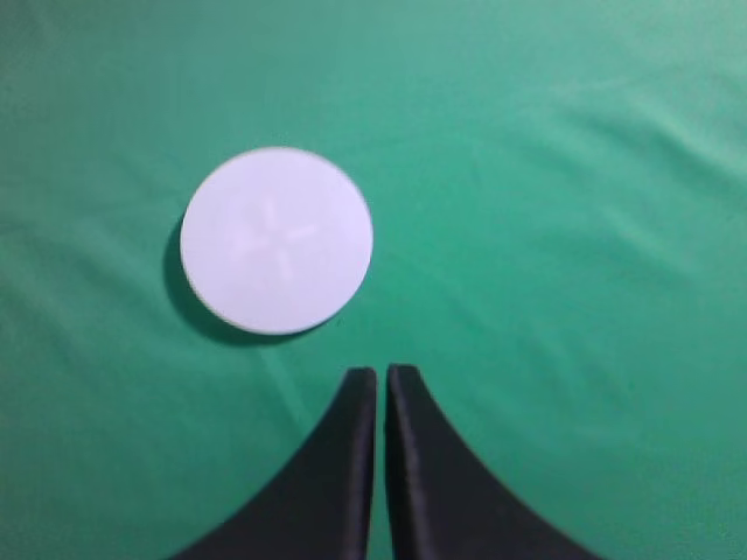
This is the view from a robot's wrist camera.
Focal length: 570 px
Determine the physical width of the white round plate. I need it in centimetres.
approximately 11.8 centimeters
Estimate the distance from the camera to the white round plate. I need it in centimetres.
approximately 35.8 centimeters
